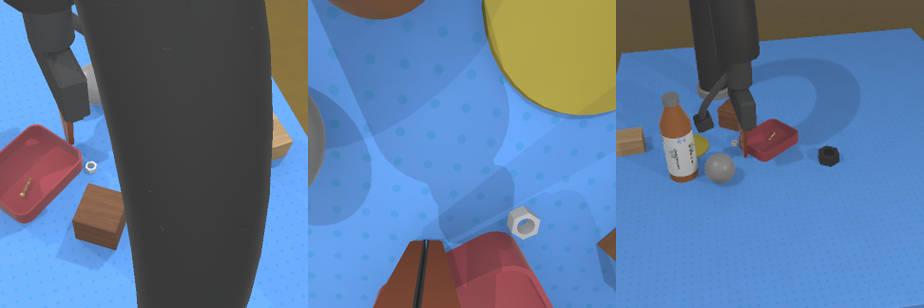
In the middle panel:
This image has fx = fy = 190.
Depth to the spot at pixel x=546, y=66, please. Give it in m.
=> 0.078 meters
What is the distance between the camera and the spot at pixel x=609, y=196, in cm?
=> 10.3 centimeters
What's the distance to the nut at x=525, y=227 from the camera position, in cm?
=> 9.9 centimeters
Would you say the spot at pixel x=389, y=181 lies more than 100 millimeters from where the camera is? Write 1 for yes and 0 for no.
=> 0
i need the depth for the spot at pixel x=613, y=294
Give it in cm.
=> 12.4 centimeters
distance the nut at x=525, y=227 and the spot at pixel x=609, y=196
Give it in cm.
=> 4.6 centimeters
